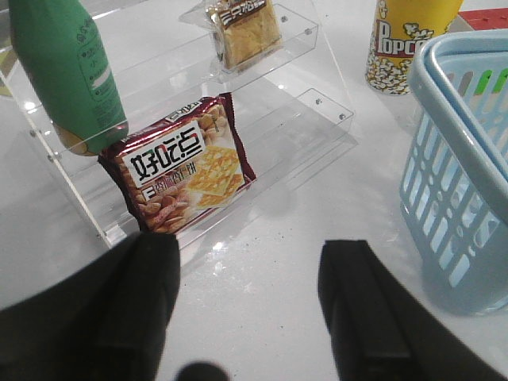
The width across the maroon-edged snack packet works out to 13.3 cm.
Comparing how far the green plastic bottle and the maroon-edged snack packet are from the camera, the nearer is the green plastic bottle.
